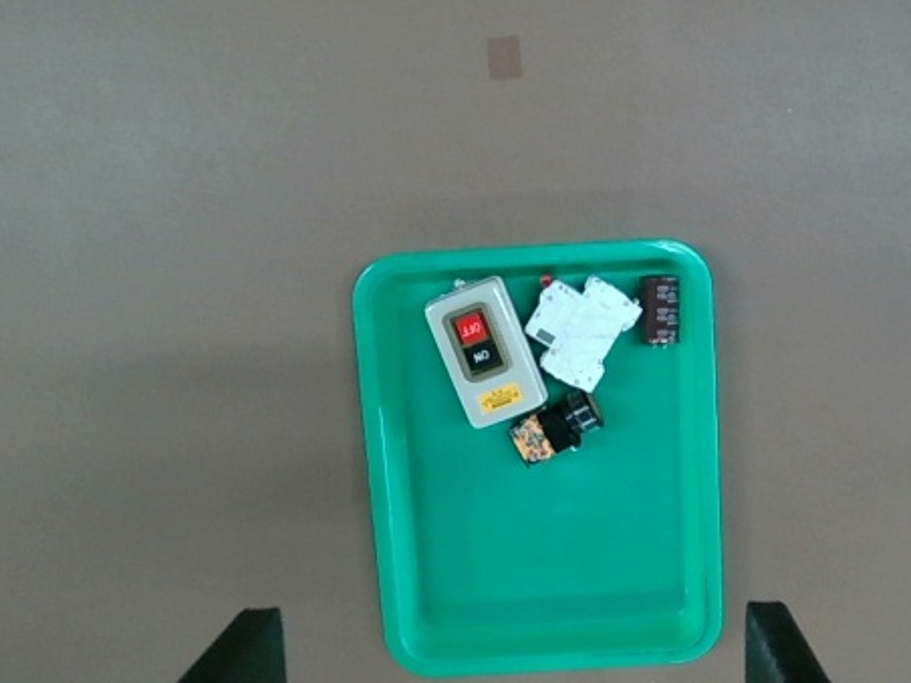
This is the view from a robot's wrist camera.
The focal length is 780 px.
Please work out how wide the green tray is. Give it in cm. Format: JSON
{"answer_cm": 26.3}
